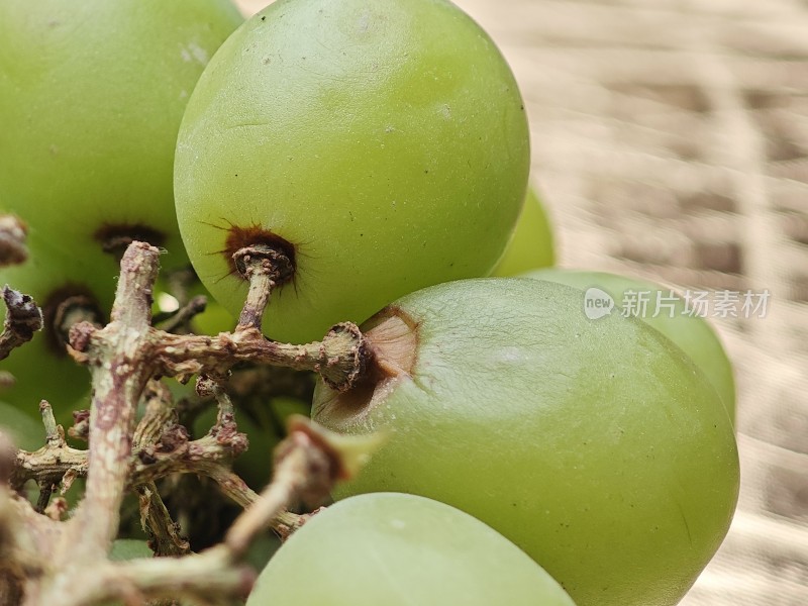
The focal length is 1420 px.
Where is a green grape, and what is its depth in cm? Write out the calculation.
Location: (662, 321)
Edges: (536, 271), (734, 380)
Size in pixels = √((734 − 536)² + (380 − 271)²) = 226 px
Real size ≈ 1.5 cm
Depth = focal length × real size / size in pixels = 1420 × 1.5 / 226 = 9.4 cm
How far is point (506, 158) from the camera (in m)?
0.08
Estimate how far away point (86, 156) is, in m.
0.09
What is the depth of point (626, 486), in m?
0.07
